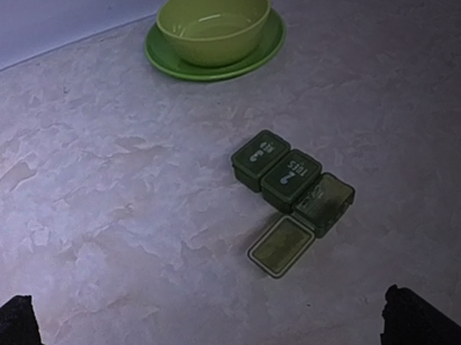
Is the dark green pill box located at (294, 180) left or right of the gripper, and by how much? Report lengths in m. right 0.060
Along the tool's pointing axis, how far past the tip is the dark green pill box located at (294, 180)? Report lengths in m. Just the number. 0.165
